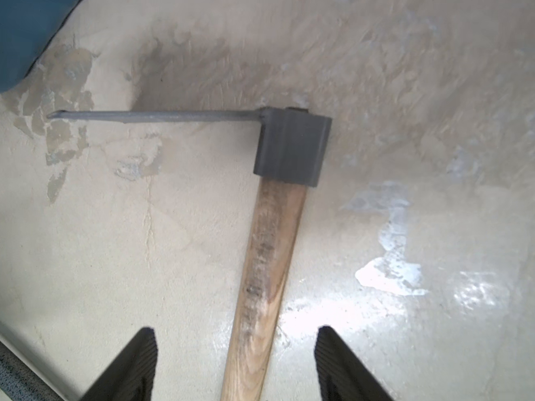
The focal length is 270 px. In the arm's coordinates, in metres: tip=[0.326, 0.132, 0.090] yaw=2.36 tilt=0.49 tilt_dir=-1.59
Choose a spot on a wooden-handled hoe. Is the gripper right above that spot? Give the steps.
Wooden-handled hoe: pixel (265, 271)
Going straight down, the gripper lands at: (271, 282)
Gap right in the picture ≈ -0.004 m
Gap up in the picture ≈ 0.006 m
Picture right, in the arm's axes = (cos(yaw), sin(yaw)) = (cos(2.36), sin(2.36)) = (-0.710, 0.704)
Picture up, in the arm's axes = (-sin(yaw), cos(yaw)) = (-0.704, -0.710)
Move = gap right × picture right + gap up × picture up = -0.004 × (-0.710, 0.704) + 0.006 × (-0.704, -0.710) = (-0.001, -0.007) m
Target = tip + move = (0.326, 0.132) + (-0.001, -0.007) = (0.325, 0.125) m
Length of the move = √((-0.001)² + (-0.007)²) = 0.007 m
Lined up (within 0.02 m)? 0.007 < 0.02, so yes
